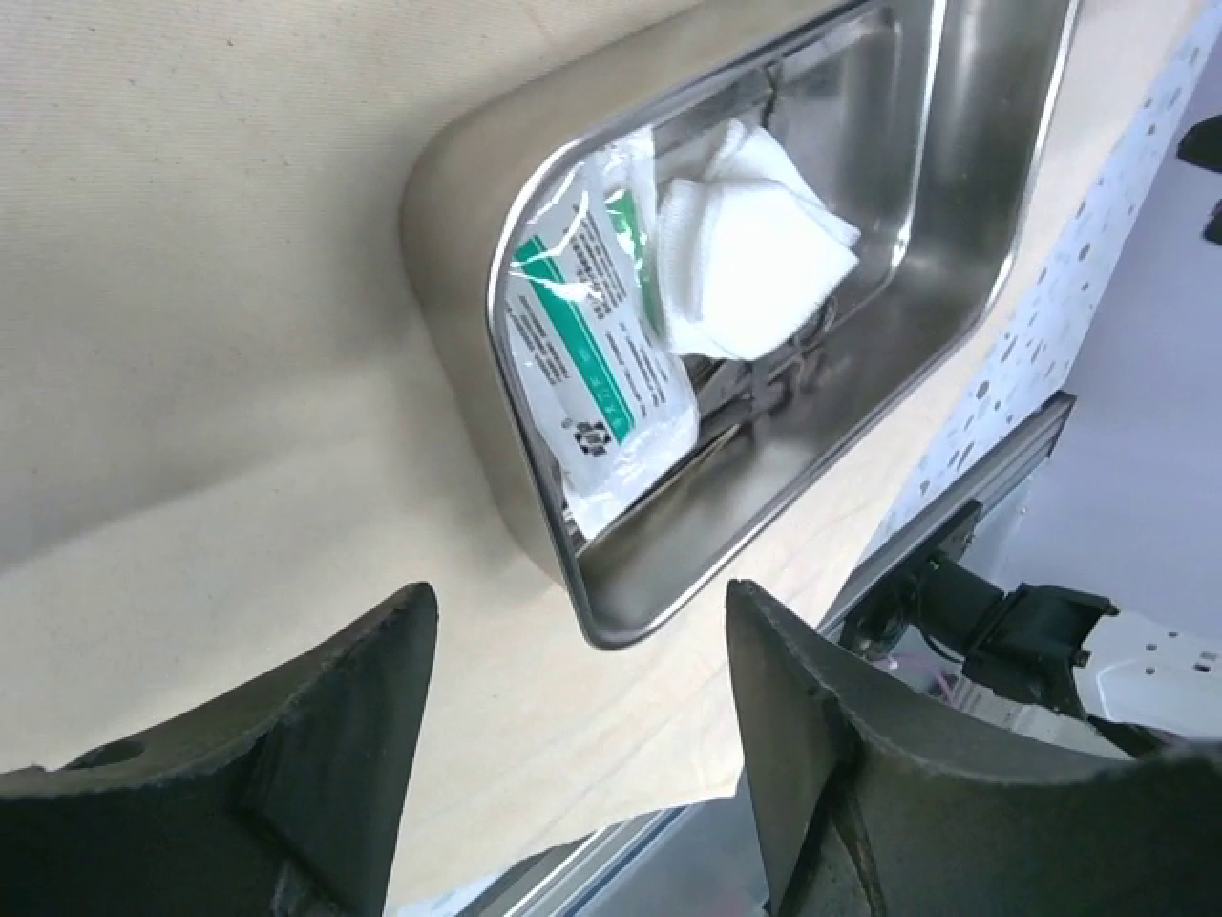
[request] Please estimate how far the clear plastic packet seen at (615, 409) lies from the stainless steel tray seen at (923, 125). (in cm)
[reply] Approximately 18.3 cm.
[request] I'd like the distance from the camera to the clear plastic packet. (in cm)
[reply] Approximately 21.4 cm.
